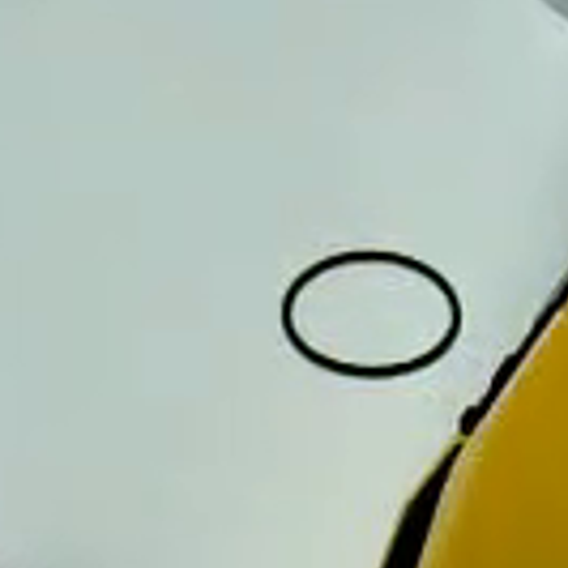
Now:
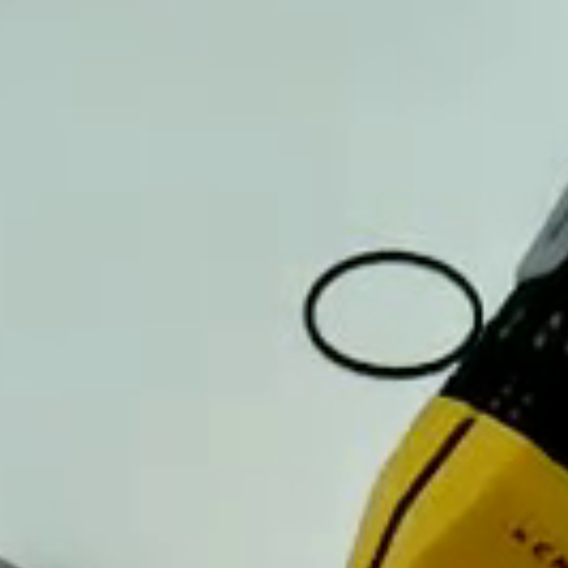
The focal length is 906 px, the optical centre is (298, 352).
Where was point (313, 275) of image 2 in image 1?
[290, 278]
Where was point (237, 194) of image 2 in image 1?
[209, 197]
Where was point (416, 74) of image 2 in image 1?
[384, 74]
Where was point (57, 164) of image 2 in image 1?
[28, 172]
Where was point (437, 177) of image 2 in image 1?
[409, 175]
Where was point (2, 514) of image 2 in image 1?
out of view
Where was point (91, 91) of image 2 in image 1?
[60, 98]
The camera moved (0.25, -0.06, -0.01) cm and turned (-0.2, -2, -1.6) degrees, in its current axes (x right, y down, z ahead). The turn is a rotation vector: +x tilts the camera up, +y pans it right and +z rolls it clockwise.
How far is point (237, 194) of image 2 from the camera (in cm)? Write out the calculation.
Same point in image 1: (209, 197)
Lens distortion: small
Without the rotation = (209, 197) rotated by (0.2, 2, 1.6) degrees = (245, 192)
Disparity in x = 245 - 237 = 8 px, too small to triangulate
Estimated depth ≈ 26.4 cm
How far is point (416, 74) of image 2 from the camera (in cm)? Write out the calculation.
Same point in image 1: (384, 74)
Lens distortion: too large to triangulate
Estimated depth ≈ 31.2 cm
